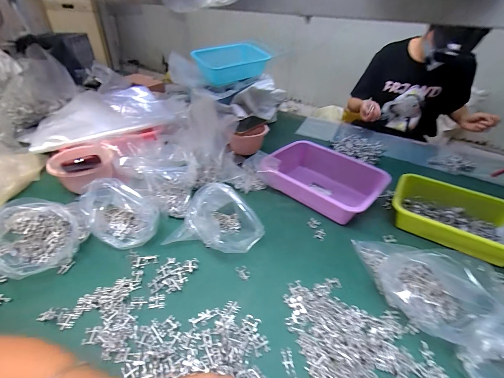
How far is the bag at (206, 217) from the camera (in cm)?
56.2
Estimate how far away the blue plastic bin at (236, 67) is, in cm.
93.8
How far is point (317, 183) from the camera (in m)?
0.662
